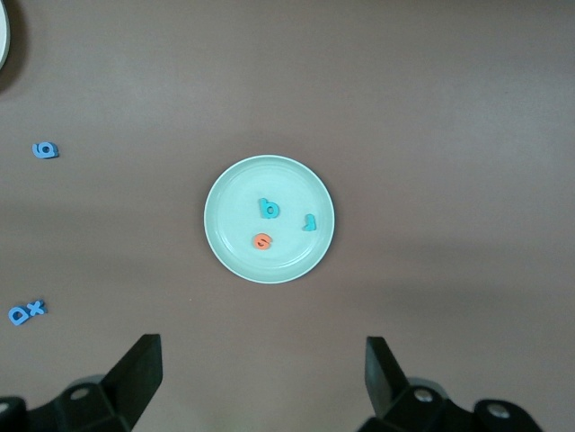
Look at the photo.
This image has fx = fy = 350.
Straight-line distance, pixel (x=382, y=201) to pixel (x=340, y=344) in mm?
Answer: 251 millimetres
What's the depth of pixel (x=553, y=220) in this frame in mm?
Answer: 541 millimetres
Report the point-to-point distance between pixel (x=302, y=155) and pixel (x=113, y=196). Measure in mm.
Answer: 308 millimetres
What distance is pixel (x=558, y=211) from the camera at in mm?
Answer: 538 millimetres
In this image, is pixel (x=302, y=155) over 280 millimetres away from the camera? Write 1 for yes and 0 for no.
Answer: 1
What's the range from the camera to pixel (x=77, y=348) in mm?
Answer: 605 millimetres
